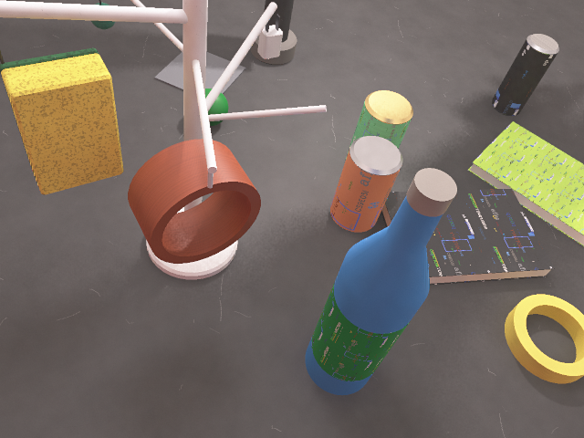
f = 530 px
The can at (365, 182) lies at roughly 63.2 cm from the camera.
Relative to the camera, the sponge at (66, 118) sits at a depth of 38.9 cm.
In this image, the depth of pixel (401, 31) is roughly 104.3 cm.
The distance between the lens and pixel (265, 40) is 58.7 cm.
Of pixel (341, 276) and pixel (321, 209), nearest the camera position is pixel (341, 276).
